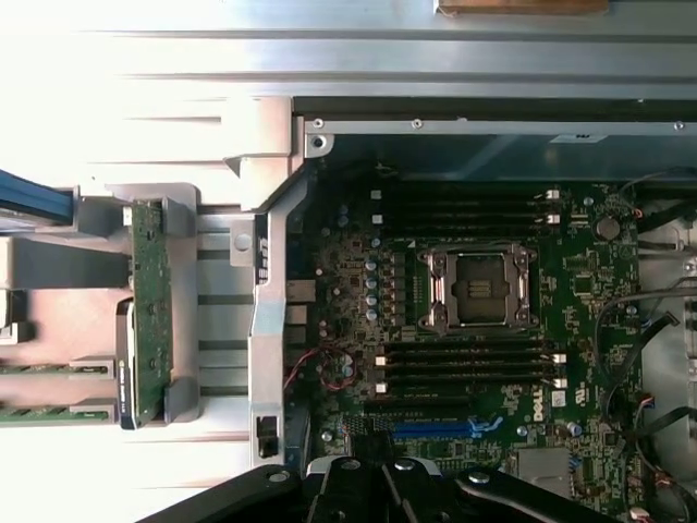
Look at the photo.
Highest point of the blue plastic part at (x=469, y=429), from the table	3cm
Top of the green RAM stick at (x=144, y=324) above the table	8cm
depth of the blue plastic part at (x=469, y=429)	35cm
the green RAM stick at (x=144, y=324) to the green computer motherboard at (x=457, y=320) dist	24cm
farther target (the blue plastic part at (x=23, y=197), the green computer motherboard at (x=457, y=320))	the green computer motherboard
